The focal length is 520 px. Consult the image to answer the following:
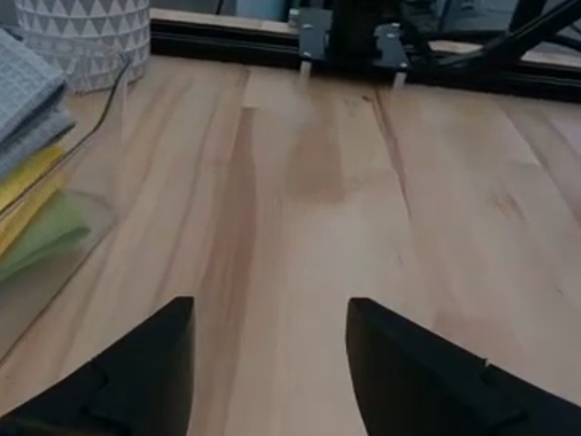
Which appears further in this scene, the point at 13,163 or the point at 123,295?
the point at 123,295

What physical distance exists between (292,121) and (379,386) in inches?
17.20

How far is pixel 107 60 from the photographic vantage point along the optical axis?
0.494 metres

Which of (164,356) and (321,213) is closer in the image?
(164,356)

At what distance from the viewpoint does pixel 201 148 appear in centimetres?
44.3

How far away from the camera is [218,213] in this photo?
0.371 meters

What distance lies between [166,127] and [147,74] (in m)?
0.128

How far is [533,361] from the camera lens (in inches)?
11.79

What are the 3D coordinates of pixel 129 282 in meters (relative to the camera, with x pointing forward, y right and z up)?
(0.302, -0.096, -0.038)

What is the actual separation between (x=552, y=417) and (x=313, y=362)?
219 millimetres

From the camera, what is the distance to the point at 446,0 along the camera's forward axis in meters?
2.376

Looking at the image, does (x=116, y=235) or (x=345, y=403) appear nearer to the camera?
(x=345, y=403)

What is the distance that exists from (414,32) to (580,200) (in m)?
0.284

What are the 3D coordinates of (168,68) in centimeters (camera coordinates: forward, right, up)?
(57.8, -13.8, 16.7)

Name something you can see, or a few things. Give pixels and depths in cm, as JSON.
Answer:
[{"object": "green towel", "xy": [47, 232], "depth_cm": 28.8}]

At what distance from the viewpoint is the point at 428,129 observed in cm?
53.4

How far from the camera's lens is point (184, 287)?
12.00 inches

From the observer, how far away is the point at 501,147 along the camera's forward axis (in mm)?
520
